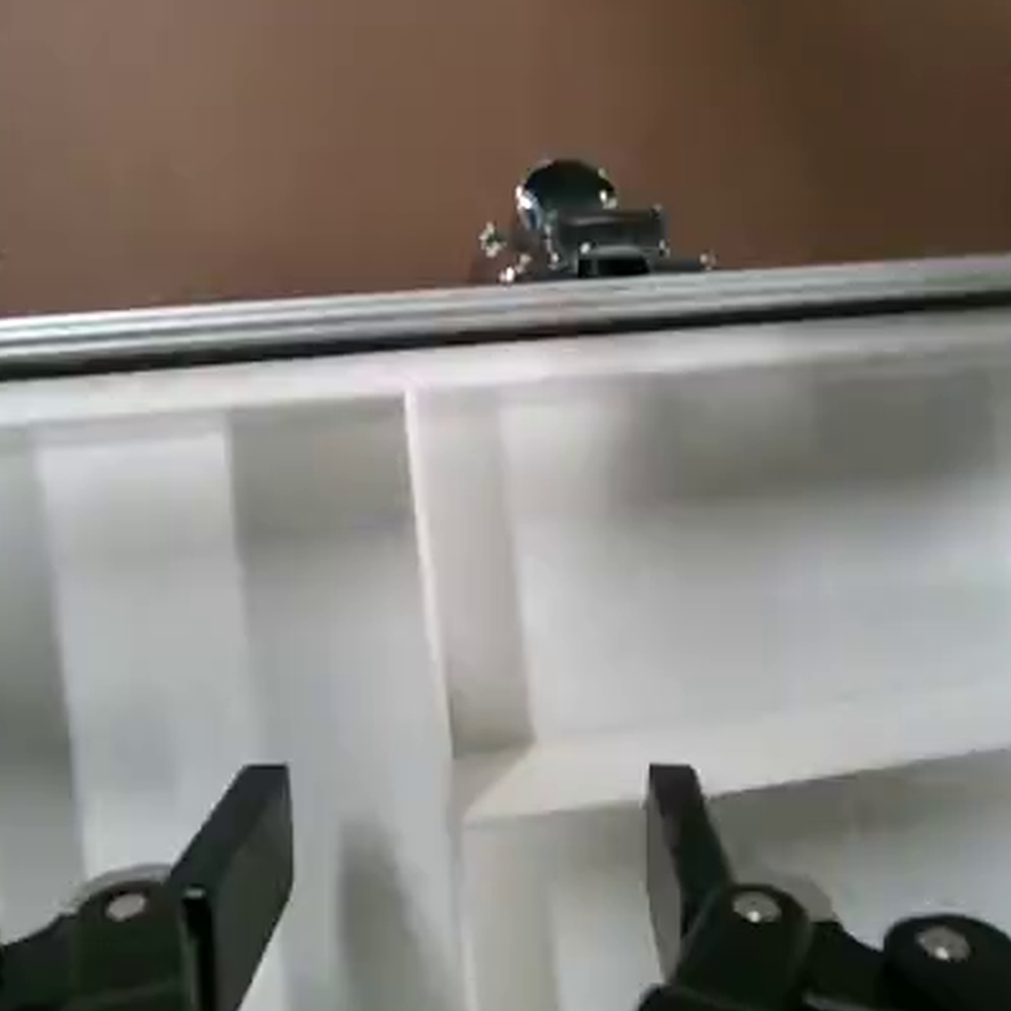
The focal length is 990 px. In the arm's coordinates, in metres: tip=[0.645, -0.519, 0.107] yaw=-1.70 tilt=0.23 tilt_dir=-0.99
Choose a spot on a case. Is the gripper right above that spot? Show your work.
Case: pixel (910, 548)
Going straight down, the gripper lands at: (455, 771)
Offset right in the image ~ 0.091 m
Offset up in the image ~ 0.039 m
Image right, in the arm's axes = (cos(yaw), sin(yaw)) = (cos(-1.70), sin(-1.70)) = (-0.129, -0.992)
Image up, in the arm's axes = (-sin(yaw), cos(yaw)) = (0.992, -0.129)
Move = offset right * image right + offset up * image up = 0.091 * (-0.129, -0.992) + 0.039 * (0.992, -0.129) = (0.027, -0.095) m
Goal = tip + move = (0.645, -0.519) + (0.027, -0.095) = (0.672, -0.614) m
Length of the move = sqrt(0.027**2 + (-0.095)**2) = 0.099 m
Lined up (within 0.02 m)? 0.099 >= 0.02, so no
